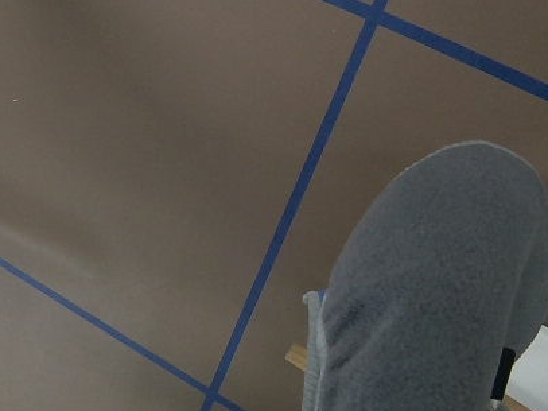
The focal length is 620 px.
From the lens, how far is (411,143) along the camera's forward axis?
1.619 ft

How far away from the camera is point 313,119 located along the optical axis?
1.702ft

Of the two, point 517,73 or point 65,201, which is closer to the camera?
point 517,73

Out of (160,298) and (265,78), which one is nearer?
(265,78)

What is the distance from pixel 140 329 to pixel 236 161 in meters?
0.22

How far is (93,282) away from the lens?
658mm

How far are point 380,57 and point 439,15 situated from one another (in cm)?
5.1

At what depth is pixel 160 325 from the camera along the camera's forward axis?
63.8 cm

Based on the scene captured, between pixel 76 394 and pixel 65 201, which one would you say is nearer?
pixel 65 201

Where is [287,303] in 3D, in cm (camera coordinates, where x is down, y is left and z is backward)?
(9.1, -1.2, -57.5)

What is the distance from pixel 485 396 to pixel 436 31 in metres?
0.34

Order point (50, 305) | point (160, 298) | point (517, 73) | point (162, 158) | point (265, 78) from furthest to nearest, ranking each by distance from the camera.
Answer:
point (50, 305) > point (160, 298) > point (162, 158) > point (265, 78) > point (517, 73)

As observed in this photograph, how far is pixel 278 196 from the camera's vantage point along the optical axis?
54.9 cm

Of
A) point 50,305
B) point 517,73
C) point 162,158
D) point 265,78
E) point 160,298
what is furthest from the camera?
point 50,305

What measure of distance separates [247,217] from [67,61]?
228 millimetres

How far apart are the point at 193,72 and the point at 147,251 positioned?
185 mm

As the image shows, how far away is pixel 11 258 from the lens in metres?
0.70

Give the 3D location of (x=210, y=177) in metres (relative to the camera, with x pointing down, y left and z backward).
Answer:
(-0.026, 0.058, -0.570)

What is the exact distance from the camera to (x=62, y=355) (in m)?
0.71

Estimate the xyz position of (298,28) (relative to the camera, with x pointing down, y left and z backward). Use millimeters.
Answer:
(-140, -19, -505)

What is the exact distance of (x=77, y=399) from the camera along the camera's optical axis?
0.72m

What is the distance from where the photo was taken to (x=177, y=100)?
563 millimetres

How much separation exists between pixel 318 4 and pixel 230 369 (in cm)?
35.3
